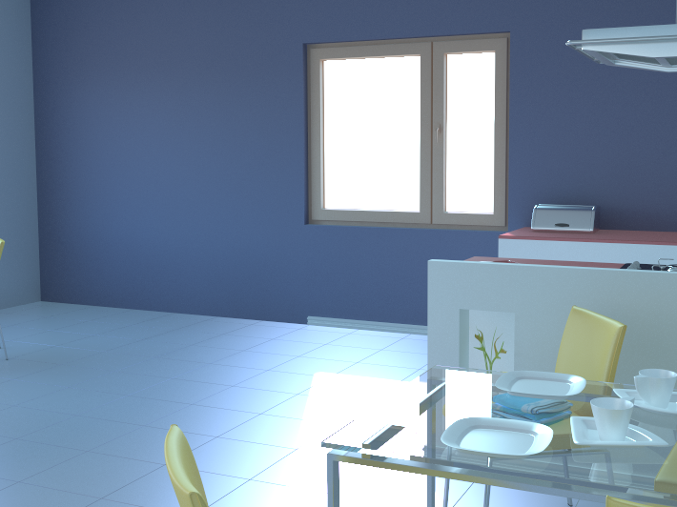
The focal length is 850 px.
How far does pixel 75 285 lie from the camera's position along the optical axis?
6987 millimetres

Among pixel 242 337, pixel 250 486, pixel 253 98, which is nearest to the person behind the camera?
pixel 250 486

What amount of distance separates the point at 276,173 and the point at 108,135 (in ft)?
5.04

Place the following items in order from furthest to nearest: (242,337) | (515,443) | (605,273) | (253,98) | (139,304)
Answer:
(139,304) > (253,98) > (242,337) > (605,273) > (515,443)

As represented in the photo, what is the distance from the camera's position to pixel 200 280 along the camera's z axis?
6.43m

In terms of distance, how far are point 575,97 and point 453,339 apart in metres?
2.44

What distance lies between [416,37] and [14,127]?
3361 millimetres

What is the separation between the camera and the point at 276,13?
5907 mm

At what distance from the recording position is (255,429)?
3.79m

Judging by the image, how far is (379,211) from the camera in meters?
5.76

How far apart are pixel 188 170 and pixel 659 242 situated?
350 cm

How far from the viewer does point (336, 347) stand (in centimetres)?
535

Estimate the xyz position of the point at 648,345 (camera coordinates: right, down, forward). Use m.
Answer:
(1.09, 0.32, 2.91)

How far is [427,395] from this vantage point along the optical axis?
85.6 inches

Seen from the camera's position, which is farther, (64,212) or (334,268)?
(64,212)

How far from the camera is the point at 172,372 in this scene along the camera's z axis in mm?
4802

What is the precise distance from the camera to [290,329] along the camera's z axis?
19.4 feet

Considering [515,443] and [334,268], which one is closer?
[515,443]

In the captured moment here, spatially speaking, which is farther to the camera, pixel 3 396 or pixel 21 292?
pixel 21 292

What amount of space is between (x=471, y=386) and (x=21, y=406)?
8.95 ft

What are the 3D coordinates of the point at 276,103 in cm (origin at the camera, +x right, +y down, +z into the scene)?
(-43, -106, 598)

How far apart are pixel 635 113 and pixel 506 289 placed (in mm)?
2329

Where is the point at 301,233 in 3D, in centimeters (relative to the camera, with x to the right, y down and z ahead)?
(-26, -14, 600)
